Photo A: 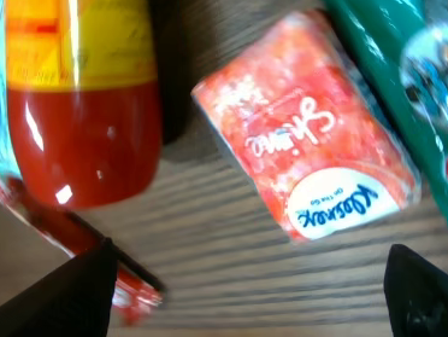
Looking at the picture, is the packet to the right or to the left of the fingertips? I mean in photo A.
Right
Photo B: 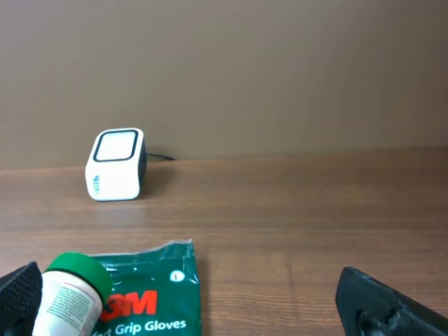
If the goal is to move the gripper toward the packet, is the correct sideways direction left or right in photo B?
Left
